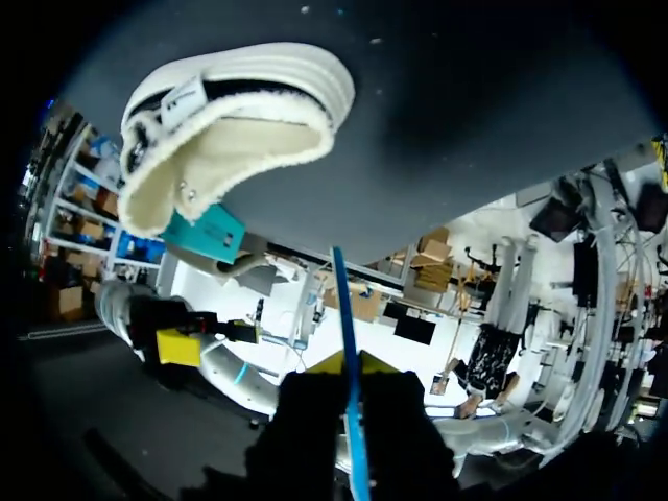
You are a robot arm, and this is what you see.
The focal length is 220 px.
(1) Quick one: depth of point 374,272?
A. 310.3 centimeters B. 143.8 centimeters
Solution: B. 143.8 centimeters
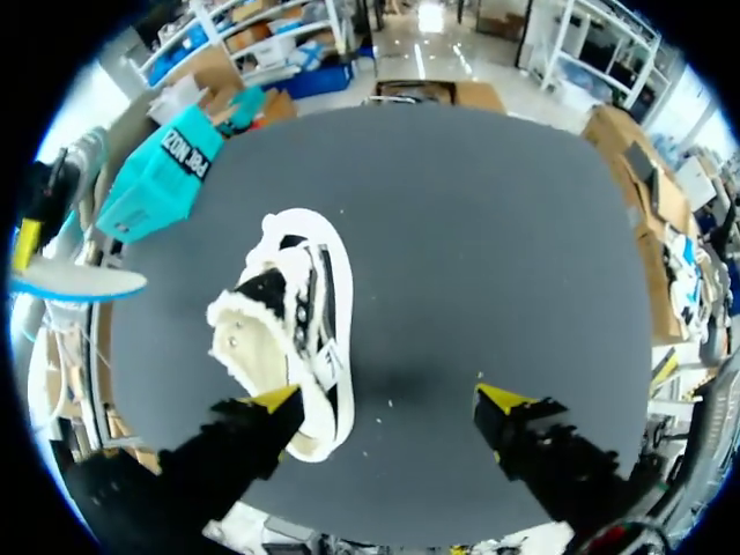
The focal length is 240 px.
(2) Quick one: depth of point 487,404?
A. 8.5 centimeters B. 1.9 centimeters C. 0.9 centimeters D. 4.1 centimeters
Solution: A. 8.5 centimeters
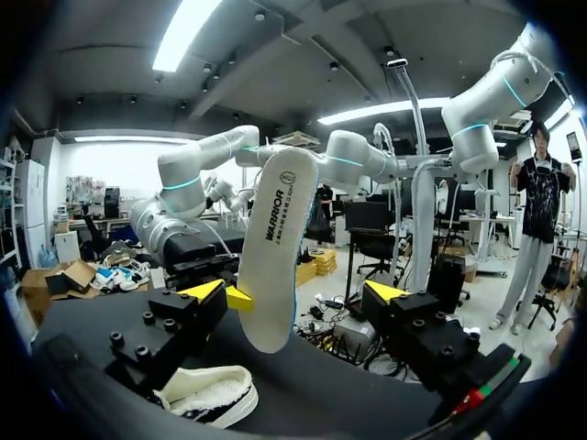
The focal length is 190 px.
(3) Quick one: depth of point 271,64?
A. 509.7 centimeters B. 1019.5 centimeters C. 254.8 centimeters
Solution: C. 254.8 centimeters
